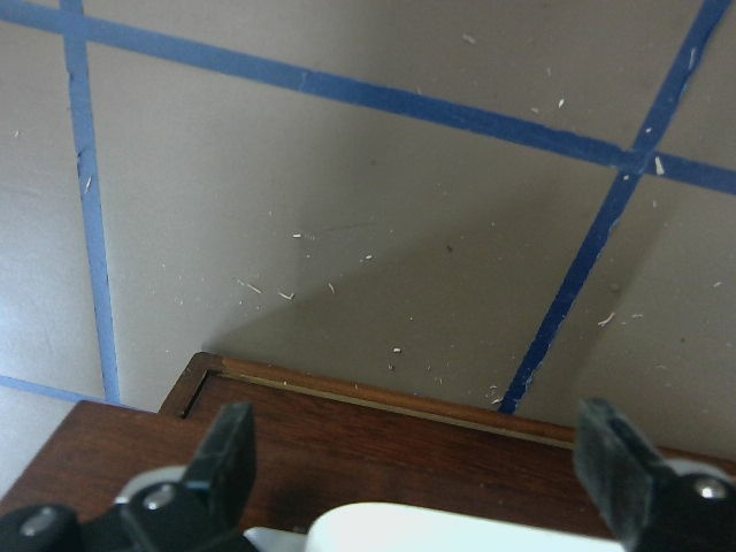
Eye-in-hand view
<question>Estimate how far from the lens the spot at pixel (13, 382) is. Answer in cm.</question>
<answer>Depth: 35.1 centimetres.</answer>
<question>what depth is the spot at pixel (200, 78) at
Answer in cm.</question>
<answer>Approximately 22.6 centimetres.</answer>
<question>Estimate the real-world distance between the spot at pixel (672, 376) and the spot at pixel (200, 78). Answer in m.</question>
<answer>That's roughly 0.271 metres.</answer>
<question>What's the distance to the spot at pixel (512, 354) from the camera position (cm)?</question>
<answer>Around 28.6 centimetres.</answer>
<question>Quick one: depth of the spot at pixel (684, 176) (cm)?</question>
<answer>I'd say 22.3 centimetres.</answer>
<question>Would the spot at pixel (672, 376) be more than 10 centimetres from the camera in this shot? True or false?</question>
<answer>true</answer>
